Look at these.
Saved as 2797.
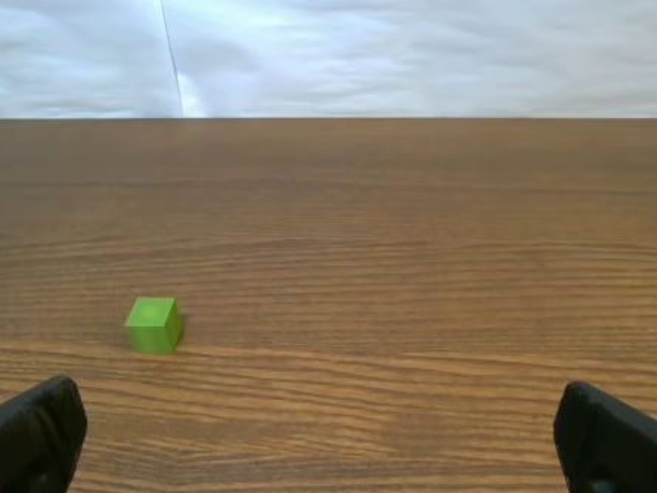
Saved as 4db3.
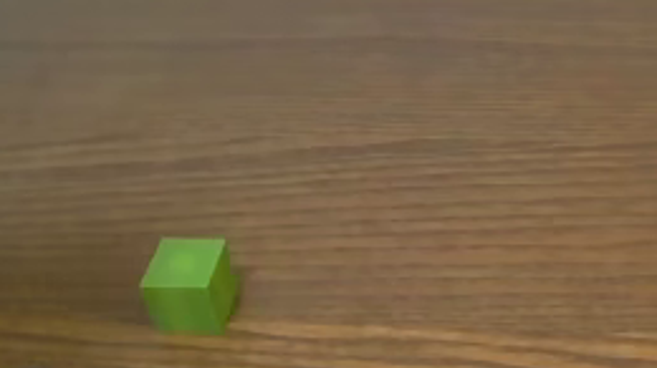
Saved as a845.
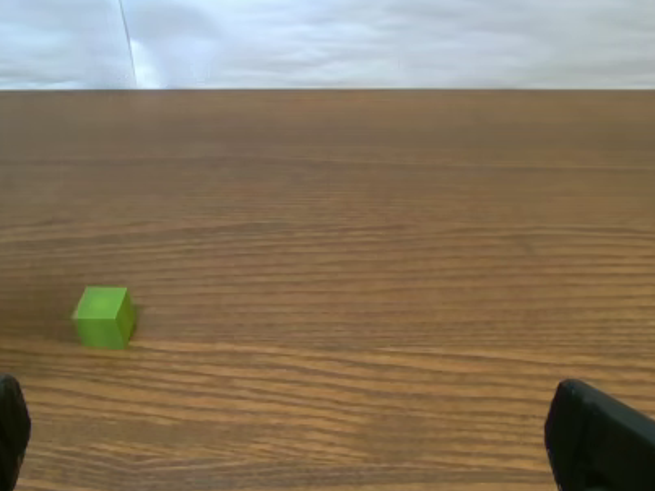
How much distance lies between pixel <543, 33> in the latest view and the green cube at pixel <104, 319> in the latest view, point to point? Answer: Roughly 54.3 cm
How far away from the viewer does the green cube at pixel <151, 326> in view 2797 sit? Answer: Roughly 31.0 cm
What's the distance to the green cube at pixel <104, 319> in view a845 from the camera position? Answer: Roughly 30.4 cm
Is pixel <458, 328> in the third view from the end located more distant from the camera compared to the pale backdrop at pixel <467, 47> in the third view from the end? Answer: No
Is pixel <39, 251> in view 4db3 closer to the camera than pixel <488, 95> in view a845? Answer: Yes
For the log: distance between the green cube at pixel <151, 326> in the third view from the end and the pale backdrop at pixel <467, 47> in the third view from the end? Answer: Roughly 48.2 cm
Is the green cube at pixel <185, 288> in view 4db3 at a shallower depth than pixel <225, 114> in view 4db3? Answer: Yes
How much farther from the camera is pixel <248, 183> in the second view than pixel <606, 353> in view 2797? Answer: 9.8 cm
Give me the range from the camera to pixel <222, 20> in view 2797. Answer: Roughly 56.9 cm
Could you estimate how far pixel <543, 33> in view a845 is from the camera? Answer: Roughly 59.7 cm
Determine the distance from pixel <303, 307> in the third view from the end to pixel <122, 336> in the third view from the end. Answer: Roughly 12.9 cm
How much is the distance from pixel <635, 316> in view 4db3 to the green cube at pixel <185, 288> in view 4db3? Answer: Roughly 17.4 cm
